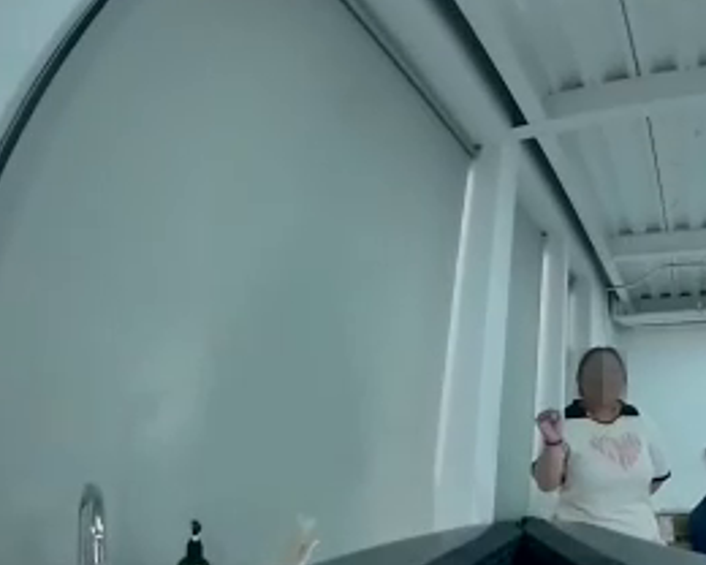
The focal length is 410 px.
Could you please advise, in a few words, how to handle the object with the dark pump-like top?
Grip gently and keep upright.
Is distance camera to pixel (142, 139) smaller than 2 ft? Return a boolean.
False
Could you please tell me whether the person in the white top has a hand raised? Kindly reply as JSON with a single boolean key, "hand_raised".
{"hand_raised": true}
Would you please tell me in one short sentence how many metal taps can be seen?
There is one metal tap in view.
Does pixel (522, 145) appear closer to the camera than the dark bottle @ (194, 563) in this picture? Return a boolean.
False
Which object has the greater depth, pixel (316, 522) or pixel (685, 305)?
pixel (685, 305)
